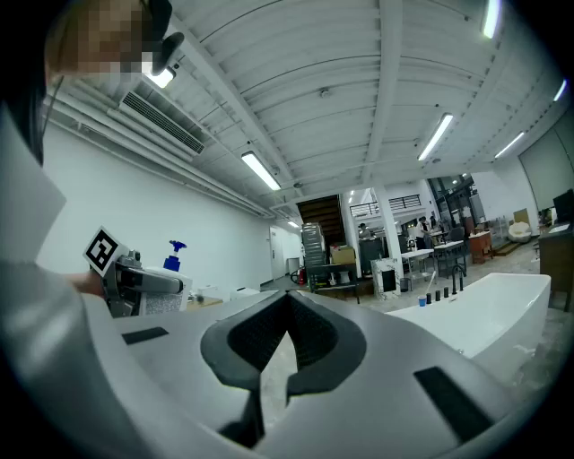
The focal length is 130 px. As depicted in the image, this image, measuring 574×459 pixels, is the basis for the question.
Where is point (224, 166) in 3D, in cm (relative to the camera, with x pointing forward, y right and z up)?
(244.2, -122.8, 114.3)

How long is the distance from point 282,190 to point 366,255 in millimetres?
2832

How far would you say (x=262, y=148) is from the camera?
6.999 feet

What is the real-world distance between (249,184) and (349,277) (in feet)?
11.549

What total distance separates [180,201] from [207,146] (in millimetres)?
1082

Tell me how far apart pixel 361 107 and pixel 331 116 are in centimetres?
46.2

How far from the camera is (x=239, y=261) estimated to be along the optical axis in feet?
10.988

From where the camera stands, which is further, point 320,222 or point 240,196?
point 320,222

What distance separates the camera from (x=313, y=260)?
361.2 centimetres

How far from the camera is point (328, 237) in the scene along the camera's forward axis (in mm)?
5115

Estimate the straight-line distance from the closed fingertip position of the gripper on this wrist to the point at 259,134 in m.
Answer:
2.034

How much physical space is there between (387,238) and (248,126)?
3.645 m

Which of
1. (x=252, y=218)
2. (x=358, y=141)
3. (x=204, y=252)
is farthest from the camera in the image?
(x=252, y=218)

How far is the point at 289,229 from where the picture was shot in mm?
5934

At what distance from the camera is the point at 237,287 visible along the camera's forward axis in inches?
119.23

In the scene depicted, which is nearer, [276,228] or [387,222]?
[387,222]

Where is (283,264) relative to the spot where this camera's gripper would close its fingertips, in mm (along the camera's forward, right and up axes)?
(5755, -121, -1761)

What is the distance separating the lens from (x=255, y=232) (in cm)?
428.0

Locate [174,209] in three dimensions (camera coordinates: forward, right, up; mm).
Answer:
(1948, -1933, 251)

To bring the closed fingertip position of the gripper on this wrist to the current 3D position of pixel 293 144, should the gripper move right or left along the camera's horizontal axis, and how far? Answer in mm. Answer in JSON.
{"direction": "right", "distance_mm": 126}

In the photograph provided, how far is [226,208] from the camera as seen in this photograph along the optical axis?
323.3 centimetres

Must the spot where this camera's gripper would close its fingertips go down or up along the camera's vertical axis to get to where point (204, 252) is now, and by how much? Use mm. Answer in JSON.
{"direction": "down", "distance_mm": 507}

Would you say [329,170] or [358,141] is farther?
[329,170]

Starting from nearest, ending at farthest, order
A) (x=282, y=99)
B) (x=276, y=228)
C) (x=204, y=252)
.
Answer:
(x=282, y=99) < (x=204, y=252) < (x=276, y=228)

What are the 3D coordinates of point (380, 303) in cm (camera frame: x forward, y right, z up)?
(211.2, 182.5, -154.8)

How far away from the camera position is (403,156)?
227.5 centimetres

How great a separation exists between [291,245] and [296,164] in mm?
4316
